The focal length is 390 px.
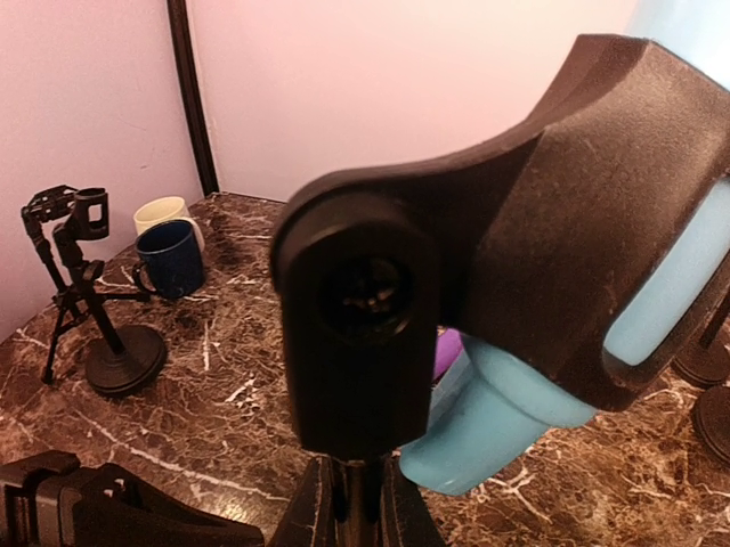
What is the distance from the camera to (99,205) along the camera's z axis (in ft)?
1.094

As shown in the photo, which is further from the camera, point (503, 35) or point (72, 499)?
point (503, 35)

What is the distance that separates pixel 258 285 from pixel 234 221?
0.712 feet

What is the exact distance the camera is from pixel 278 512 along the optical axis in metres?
0.280

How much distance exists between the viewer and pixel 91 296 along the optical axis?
34.9cm

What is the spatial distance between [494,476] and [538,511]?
0.051 m

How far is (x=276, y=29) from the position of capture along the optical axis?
0.577 meters

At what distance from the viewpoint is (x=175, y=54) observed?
0.673 meters

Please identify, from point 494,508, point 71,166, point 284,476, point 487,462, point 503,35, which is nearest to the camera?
point 487,462

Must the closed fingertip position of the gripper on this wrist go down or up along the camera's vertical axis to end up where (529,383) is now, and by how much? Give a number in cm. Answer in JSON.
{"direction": "up", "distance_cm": 3.5}

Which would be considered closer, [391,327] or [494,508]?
[391,327]

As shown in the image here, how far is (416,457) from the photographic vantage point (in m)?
0.074

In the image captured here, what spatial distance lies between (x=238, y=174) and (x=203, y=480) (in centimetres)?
66.0

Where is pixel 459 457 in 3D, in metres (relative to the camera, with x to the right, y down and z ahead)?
(0.020, 0.035, 0.067)

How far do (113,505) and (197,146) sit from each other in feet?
2.724

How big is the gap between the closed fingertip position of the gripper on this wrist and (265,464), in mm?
267

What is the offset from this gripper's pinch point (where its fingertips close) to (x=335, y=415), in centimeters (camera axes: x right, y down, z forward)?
(-0.3, -2.9, -3.4)

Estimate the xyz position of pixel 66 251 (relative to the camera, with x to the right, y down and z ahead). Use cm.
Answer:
(-28.5, -2.3, 31.5)

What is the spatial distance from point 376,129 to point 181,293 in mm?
394

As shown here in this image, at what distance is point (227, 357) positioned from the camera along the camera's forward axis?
42.8cm

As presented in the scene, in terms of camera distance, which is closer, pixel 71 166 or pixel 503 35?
pixel 503 35

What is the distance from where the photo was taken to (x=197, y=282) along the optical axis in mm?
533

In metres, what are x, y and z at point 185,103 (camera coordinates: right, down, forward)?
(-0.366, -0.371, 0.737)

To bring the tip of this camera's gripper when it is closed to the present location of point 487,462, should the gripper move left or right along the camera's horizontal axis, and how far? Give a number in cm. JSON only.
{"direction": "right", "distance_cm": 2.5}

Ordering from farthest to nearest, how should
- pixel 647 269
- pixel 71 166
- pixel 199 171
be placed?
pixel 199 171 > pixel 71 166 > pixel 647 269

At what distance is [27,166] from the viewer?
18.72 inches

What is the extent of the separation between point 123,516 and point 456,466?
113 millimetres
